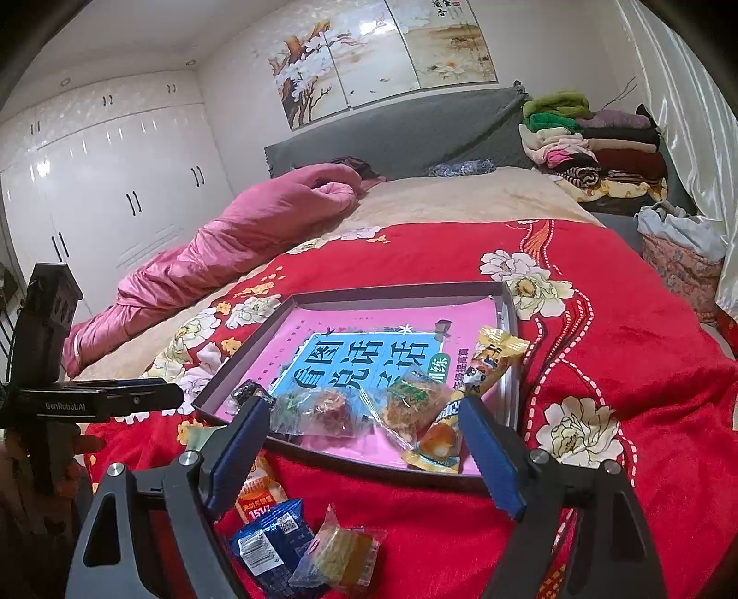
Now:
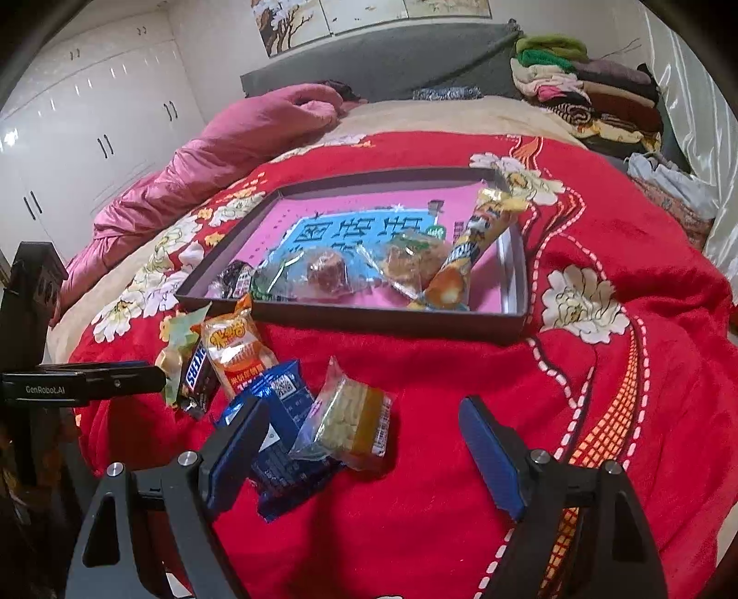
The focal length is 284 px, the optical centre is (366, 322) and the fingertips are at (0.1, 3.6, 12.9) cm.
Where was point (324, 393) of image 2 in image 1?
[322, 531]
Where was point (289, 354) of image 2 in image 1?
[295, 487]
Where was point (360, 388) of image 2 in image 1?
[351, 536]
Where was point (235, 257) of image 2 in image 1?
[250, 372]
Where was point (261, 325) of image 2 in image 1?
[271, 457]
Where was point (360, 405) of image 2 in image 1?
[350, 550]
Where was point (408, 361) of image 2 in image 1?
[399, 508]
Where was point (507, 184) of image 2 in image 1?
[514, 299]
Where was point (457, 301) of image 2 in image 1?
[447, 455]
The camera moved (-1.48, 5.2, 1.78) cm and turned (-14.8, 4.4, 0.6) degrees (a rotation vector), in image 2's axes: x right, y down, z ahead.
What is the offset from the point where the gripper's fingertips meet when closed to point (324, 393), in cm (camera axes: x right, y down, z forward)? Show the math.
In image 1: (322, 531)
Lens distortion: too large to triangulate
Depth: about 13.8 cm
Right of the camera: about -2.1 cm
Down from the camera: about 3.6 cm
From the fingertips = (right, down, depth) - fingertips = (-2.1, 3.6, 13.8) - (0.1, 3.6, 12.9) = (-2.2, 0.0, 0.9) cm
Between the fingers? maybe
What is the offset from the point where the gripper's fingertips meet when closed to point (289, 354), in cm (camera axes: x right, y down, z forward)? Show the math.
In image 1: (295, 487)
Lens distortion: too large to triangulate
Depth: about 18.3 cm
Right of the camera = (x - centre x) * depth / focal length = (289 - 366) * 18.3 / 284 = -5.0 cm
Down from the camera = (y - centre y) * depth / focal length = (354 - 322) * 18.3 / 284 = 2.1 cm
From the fingertips = (right, down, depth) - fingertips = (-5.0, 2.1, 18.3) - (0.1, 3.6, 12.9) = (-5.1, -1.5, 5.4) cm
Between the fingers? no
